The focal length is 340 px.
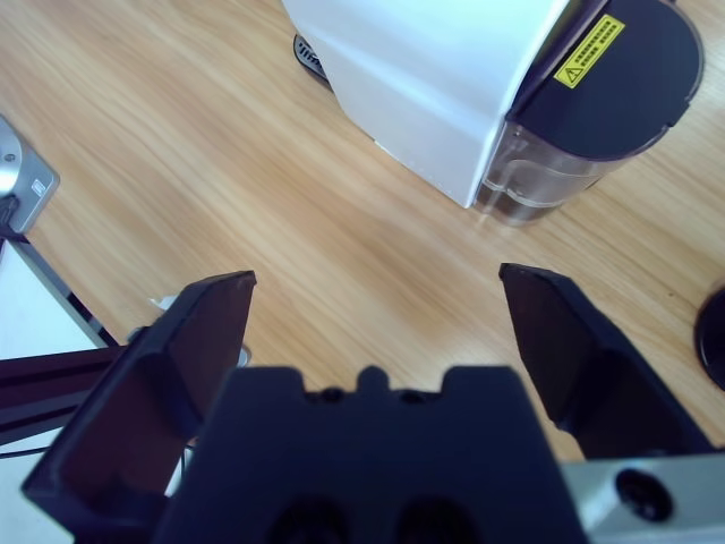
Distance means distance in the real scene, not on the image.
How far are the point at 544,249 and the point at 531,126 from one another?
18.0cm

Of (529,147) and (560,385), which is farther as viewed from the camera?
(529,147)

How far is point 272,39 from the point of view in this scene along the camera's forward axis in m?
0.40

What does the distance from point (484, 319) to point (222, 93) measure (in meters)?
0.40

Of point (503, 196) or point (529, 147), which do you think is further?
point (503, 196)

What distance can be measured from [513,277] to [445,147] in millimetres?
169

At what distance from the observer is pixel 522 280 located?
0.11 m

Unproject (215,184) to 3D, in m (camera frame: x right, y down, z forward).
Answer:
(-0.185, -0.123, 0.398)

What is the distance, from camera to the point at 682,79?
166 millimetres

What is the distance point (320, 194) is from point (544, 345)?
32.1 cm

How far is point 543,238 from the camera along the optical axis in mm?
331

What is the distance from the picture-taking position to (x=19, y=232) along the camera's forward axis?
1.452 ft

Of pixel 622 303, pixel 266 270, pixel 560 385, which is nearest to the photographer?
pixel 560 385

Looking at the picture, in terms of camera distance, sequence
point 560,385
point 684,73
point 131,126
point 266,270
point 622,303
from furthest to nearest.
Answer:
point 131,126
point 266,270
point 622,303
point 684,73
point 560,385

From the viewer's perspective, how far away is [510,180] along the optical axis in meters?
0.24

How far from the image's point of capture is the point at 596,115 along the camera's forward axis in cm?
17.4

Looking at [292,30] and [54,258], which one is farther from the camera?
[54,258]

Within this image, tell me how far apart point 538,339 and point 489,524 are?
0.241 feet

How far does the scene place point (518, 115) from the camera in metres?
0.18

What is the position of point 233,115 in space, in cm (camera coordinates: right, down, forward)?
(-16.4, -20.6, 39.9)

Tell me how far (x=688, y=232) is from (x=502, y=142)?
24.4 cm

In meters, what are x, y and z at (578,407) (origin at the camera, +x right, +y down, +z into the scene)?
(0.053, 0.030, 0.086)

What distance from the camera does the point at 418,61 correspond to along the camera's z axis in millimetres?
192
